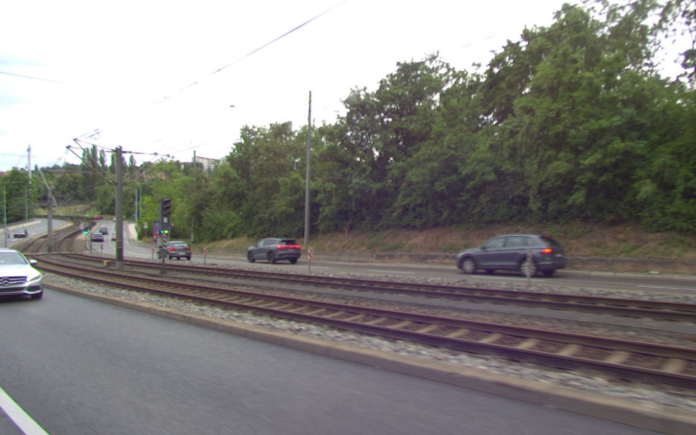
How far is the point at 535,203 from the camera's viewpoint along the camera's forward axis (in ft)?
70.7

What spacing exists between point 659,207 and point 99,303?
19.6 m

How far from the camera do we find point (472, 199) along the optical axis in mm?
25288

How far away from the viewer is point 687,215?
57.2ft

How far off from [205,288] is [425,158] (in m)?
14.7

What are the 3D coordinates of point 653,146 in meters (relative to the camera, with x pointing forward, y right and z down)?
(18.90, 12.60, -2.85)

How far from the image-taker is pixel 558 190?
21.3 m

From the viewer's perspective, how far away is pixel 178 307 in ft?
34.8

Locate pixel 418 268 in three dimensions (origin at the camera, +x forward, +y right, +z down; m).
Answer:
(24.36, 3.65, 2.55)

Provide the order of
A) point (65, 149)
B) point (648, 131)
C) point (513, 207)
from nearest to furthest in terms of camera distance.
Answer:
point (648, 131), point (513, 207), point (65, 149)

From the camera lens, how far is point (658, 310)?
8.21m

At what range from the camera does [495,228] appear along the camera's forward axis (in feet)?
78.6

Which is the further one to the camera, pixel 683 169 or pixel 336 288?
pixel 683 169

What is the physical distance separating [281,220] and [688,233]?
3015cm

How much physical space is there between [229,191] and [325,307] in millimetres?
39385

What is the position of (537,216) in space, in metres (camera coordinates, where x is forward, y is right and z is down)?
(22.27, 9.08, -0.07)

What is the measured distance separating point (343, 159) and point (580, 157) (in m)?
15.9

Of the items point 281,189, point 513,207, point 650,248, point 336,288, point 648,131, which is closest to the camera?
point 336,288

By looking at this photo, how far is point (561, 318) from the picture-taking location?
8.02 m

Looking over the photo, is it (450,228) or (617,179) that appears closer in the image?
(617,179)

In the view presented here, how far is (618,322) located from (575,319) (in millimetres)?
708

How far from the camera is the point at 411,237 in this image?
28149 millimetres

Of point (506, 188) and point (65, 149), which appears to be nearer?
point (506, 188)
